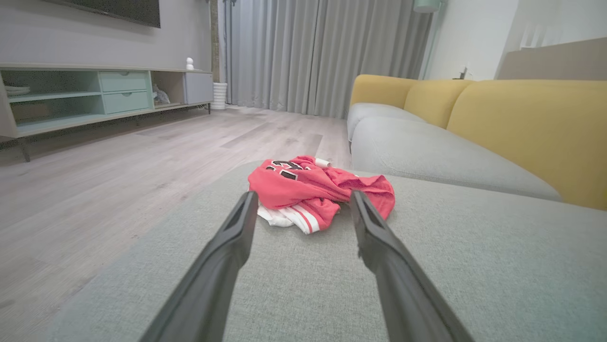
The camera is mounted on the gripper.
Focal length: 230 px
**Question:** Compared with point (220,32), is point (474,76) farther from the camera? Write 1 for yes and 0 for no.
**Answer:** 0

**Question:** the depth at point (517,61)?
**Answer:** Depth: 4.6 feet.

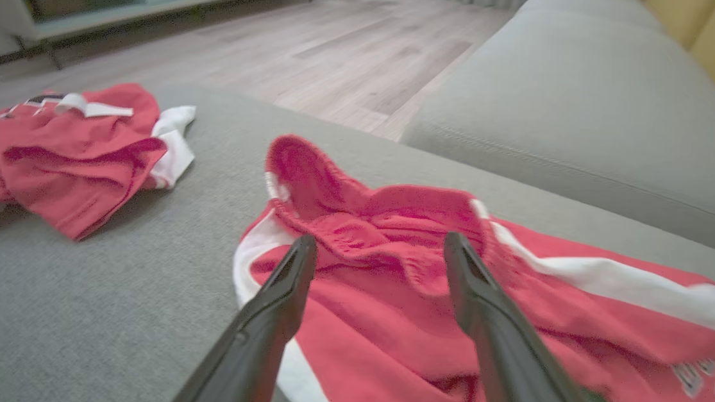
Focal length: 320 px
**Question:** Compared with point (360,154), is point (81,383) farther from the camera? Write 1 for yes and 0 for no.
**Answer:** 0

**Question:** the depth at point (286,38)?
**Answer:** Depth: 6.4 feet.

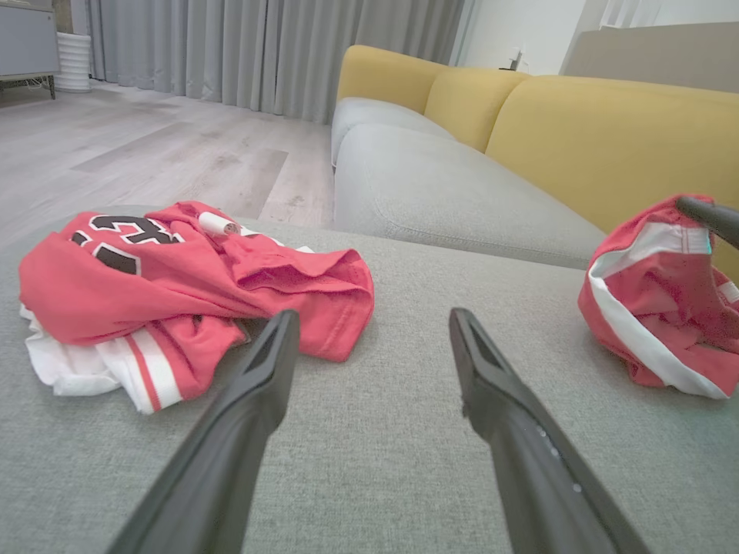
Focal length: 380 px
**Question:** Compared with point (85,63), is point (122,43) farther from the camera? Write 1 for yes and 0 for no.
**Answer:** 1

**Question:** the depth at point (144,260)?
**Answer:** Depth: 0.7 feet.

